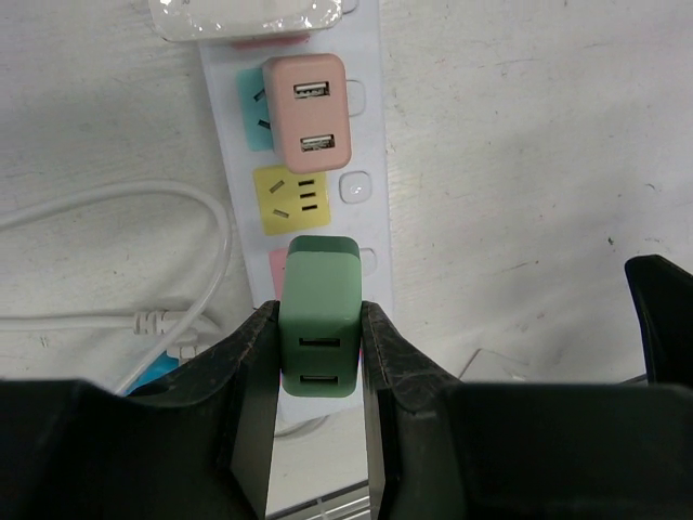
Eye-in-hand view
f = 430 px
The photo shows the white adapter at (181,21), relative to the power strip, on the left.
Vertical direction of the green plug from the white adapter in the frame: down
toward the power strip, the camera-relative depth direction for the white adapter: farther
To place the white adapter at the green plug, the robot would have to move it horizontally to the right in the image.
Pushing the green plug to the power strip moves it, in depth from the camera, farther
